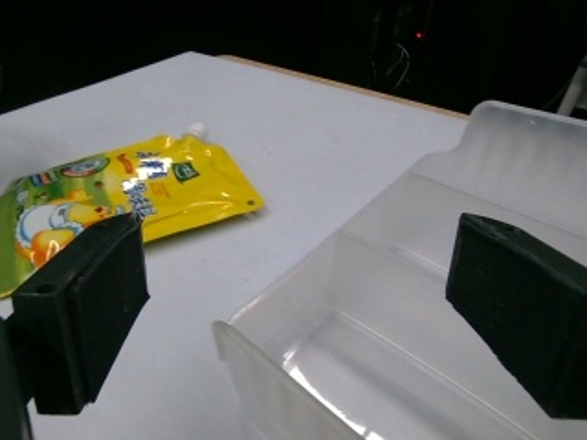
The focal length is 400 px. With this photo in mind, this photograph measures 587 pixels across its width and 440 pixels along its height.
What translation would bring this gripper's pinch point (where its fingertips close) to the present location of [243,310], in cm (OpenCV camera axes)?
(-2.2, 3.4, 6.3)

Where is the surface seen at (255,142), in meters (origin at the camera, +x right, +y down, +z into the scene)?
(-0.040, -0.081, 0.414)

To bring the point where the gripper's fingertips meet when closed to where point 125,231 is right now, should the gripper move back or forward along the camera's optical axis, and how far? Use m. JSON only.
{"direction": "back", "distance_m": 0.028}

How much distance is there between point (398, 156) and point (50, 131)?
384 millimetres

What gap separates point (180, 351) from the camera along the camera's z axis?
0.22 meters

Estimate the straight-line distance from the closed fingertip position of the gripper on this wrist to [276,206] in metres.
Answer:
0.22

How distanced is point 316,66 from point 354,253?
1.64 m

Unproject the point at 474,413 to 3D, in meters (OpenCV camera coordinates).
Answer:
(0.087, 0.094, 0.200)

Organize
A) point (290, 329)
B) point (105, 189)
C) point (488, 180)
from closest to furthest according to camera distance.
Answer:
point (290, 329) → point (488, 180) → point (105, 189)

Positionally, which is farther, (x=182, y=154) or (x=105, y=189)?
(x=182, y=154)

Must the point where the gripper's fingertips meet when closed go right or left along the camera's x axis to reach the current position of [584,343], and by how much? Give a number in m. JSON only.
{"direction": "right", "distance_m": 0.048}

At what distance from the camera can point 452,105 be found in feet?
5.99

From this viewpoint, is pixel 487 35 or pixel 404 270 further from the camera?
pixel 487 35

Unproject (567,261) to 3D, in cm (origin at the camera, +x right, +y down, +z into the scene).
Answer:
(5.1, 0.8, 7.8)

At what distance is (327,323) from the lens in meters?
0.24

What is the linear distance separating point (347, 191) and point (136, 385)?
0.22m

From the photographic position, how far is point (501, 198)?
282mm

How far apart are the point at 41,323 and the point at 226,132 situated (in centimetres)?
38.8

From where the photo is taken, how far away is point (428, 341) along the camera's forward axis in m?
0.21

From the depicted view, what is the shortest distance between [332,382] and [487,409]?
0.07m

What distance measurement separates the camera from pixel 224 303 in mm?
250

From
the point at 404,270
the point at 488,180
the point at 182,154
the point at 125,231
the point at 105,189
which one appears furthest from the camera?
the point at 182,154

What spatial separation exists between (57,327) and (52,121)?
1.592 ft

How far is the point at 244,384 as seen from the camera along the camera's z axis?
15.7cm

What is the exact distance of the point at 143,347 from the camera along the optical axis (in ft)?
0.74

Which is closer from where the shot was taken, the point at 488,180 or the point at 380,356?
the point at 380,356

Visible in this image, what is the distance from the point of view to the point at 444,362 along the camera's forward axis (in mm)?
208
